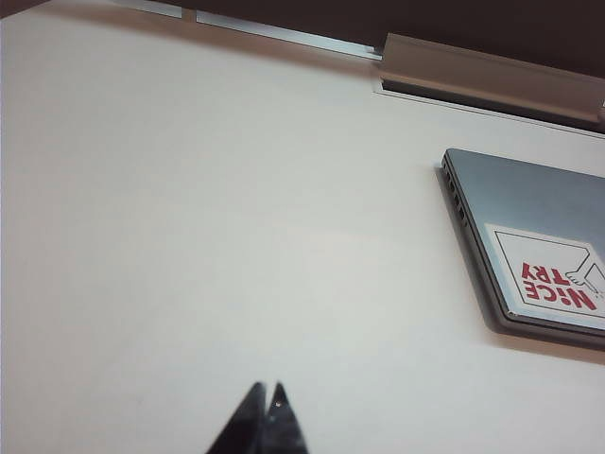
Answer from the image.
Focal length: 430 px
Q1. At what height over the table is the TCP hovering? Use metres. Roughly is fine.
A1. around 0.12m

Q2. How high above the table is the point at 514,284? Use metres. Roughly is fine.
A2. around 0.02m

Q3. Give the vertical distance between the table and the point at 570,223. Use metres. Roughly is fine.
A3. around 0.02m

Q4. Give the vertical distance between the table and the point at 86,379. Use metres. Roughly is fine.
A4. around 0.00m

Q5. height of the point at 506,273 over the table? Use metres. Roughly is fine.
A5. around 0.02m

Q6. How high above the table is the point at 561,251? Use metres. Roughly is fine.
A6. around 0.02m

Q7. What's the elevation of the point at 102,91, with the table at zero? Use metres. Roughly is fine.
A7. around 0.00m

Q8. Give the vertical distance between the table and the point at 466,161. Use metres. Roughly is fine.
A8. around 0.02m

